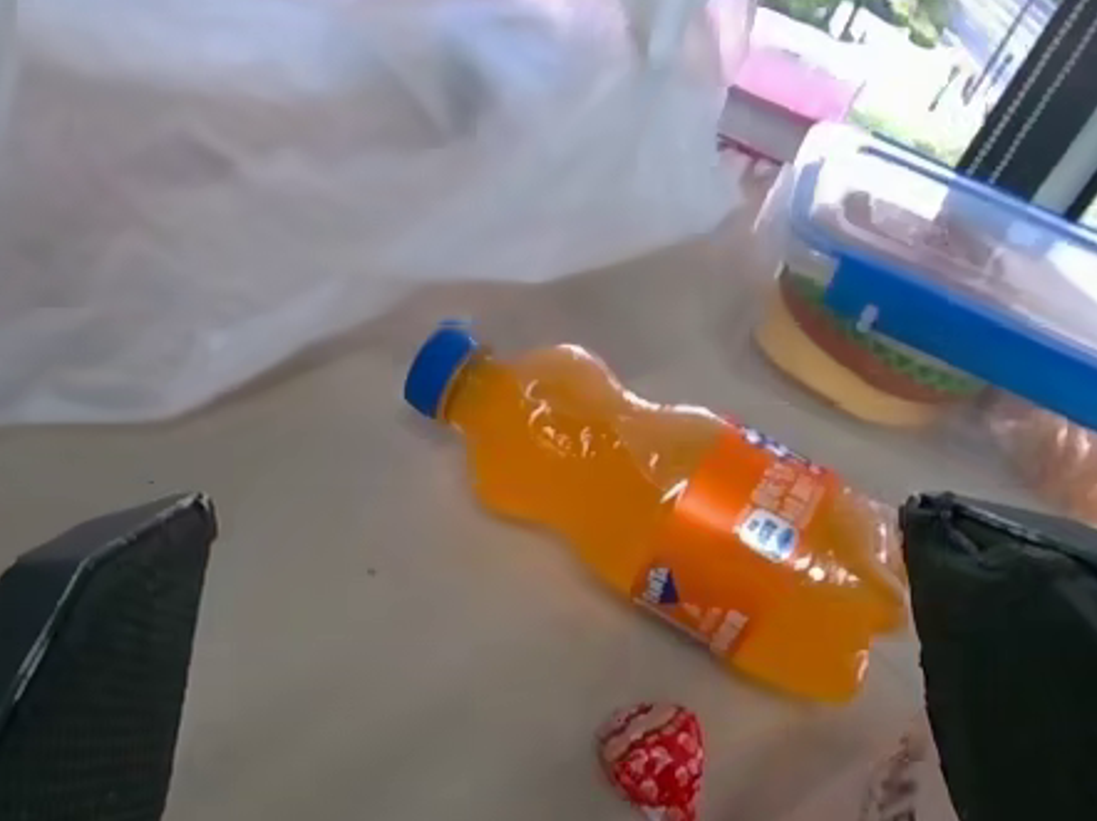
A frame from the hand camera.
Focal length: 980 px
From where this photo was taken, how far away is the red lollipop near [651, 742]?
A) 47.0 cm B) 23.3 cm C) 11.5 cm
B
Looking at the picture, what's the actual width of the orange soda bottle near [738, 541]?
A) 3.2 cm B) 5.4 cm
B
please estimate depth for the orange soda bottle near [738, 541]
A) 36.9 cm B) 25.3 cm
B
